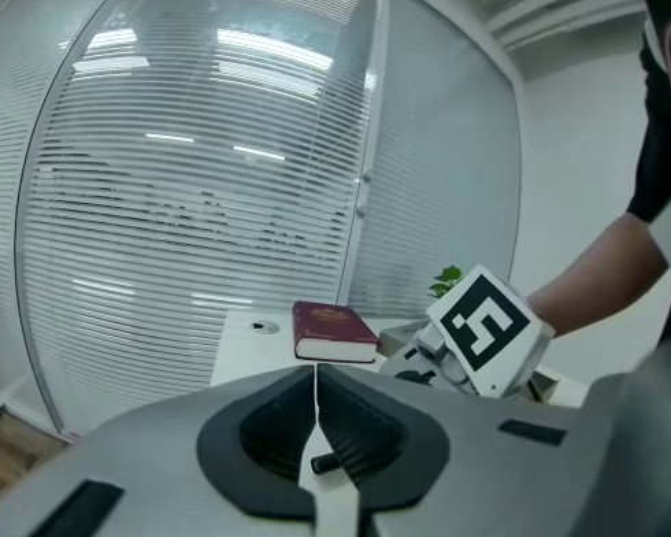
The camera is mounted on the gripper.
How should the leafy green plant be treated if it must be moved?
Gently, without crushing its leaves.
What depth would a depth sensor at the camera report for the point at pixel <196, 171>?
About 41.1 centimeters.
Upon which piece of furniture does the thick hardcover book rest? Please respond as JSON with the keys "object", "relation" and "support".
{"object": "book", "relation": "on", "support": "table"}
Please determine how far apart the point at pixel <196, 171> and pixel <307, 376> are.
They're about 53.6 centimeters apart.
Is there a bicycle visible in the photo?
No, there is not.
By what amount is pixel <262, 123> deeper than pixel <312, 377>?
Around 35.6 centimeters deeper.
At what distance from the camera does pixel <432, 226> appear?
It's roughly 73.2 centimeters from the lens.
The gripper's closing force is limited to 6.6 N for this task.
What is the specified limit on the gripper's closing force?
The gripper's closing force is limited to 6.6 N.
